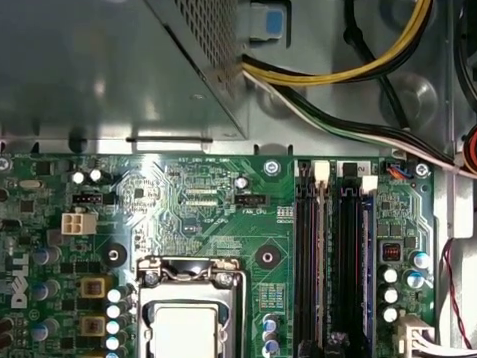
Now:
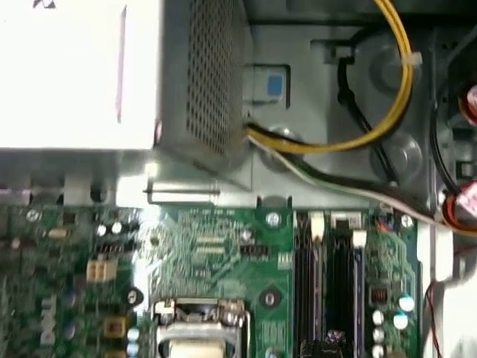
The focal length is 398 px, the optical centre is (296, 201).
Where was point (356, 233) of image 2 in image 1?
[366, 178]
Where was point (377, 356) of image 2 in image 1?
[389, 320]
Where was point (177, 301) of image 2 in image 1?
[164, 259]
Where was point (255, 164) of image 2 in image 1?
[252, 110]
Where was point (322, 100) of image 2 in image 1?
[326, 39]
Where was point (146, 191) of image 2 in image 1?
[130, 139]
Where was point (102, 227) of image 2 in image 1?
[79, 174]
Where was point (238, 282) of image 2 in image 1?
[232, 239]
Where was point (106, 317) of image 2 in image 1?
[84, 277]
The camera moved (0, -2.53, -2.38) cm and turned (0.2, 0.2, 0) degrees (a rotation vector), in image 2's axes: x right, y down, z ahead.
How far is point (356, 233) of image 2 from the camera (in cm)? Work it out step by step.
Match in image 1: (366, 178)
Lens distortion: small
Corrected for the turn = (366, 178) rotated by (-0.2, -0.2, 0) degrees = (365, 179)
Disparity in y = 179 - 233 = -54 px
Pixels from centre = 179 - 201 = -22 px
Depth = (focal length × move down - pixels from centre × move ahead) / disparity = (398 × (-2.53) - (-22) × (-2.38)) / (-54) = (-1006.94 - 52.36) / (-54) = -1059.3 / (-54) = 19.6 cm
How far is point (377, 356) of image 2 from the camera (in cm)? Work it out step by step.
Match in image 1: (389, 320)
Lens distortion: small
Corrected for the turn = (389, 320) rotated by (-0.2, -0.2, 0) degrees = (388, 321)
Disparity in y = 321 - 356 = -35 px
Pixels from centre = 321 - 201 = 120 px
Depth = (focal length × move down - pixels from centre × move ahead) / disparity = (398 × (-2.53) - 120 × (-2.38)) / (-35) = (-1006.94 - (-285.6)) / (-35) = -721.34 / (-35) = 20.6 cm
